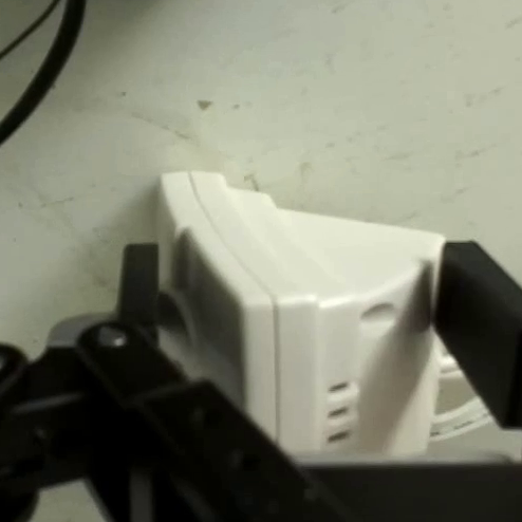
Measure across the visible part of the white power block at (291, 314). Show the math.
Real size ≈ 5.4 cm
Opposite edges: (174, 309), (430, 320)
Size in pixels = √((430 − 174)² + (320 − 309)²) = 256 px
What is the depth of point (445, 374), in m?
0.208
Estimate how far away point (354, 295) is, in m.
0.149
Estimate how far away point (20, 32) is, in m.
0.180
